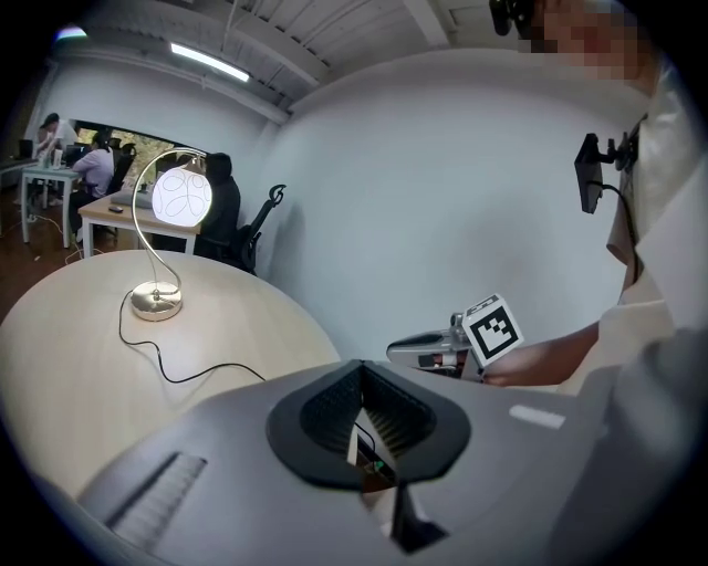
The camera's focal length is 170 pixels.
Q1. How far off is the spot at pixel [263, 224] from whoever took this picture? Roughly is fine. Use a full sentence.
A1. The distance from the camera to the spot at pixel [263, 224] is 182 cm.

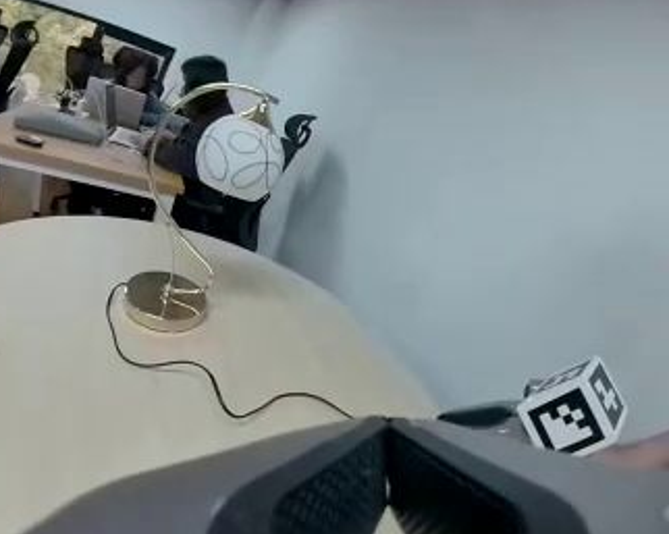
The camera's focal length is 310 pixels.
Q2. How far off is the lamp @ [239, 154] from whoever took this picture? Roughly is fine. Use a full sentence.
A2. The distance from the camera to the lamp @ [239, 154] is 41 cm.

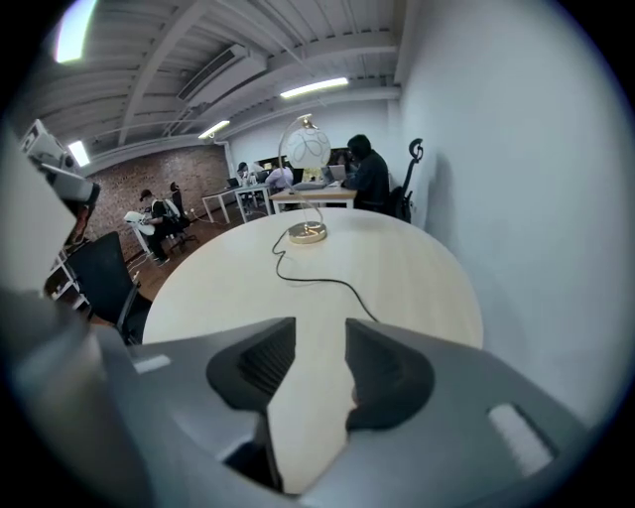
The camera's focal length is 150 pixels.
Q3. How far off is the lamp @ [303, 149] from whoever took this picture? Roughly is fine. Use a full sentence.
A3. The distance from the camera to the lamp @ [303, 149] is 35 cm.

